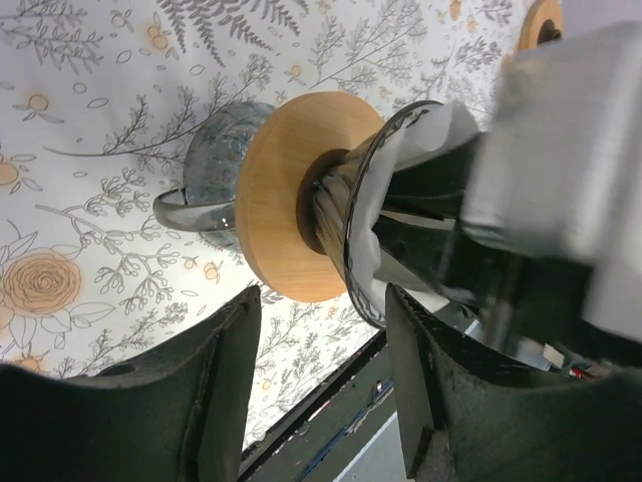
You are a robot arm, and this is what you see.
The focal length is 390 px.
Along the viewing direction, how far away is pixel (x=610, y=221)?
6.2 cm

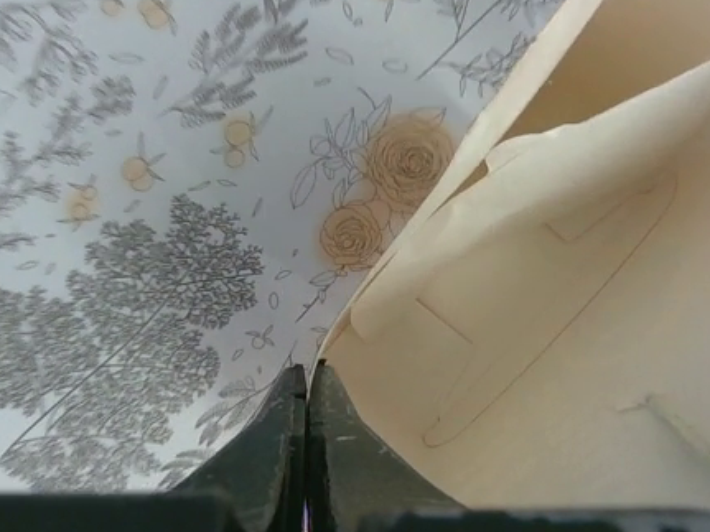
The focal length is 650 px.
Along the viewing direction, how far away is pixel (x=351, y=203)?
28.9 cm

